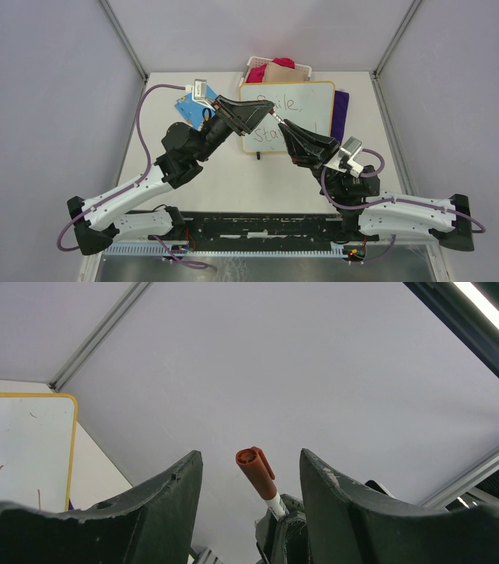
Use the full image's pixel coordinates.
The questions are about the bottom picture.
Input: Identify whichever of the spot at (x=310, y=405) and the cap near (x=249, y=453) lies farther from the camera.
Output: the spot at (x=310, y=405)
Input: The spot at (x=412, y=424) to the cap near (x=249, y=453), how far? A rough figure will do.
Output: about 686 millimeters
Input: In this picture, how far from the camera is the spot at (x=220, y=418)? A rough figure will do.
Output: about 758 millimeters
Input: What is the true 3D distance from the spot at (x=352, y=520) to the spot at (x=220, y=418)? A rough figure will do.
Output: about 703 millimeters
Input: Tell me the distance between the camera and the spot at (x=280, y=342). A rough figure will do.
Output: about 708 millimeters
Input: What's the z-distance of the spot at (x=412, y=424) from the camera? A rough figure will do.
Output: about 668 millimeters
